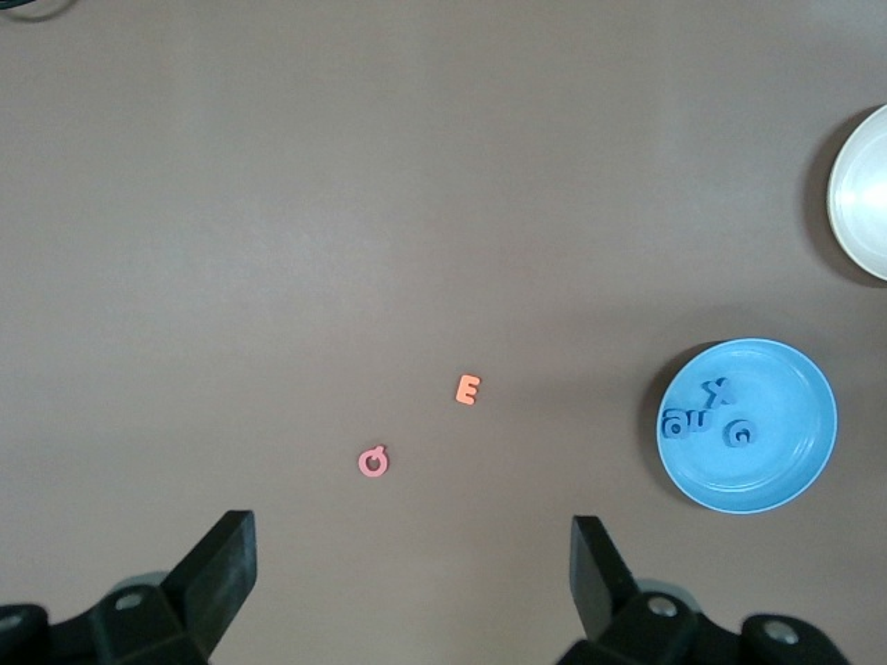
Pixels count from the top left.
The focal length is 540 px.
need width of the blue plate 192mm
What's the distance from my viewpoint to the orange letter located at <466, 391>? 609mm
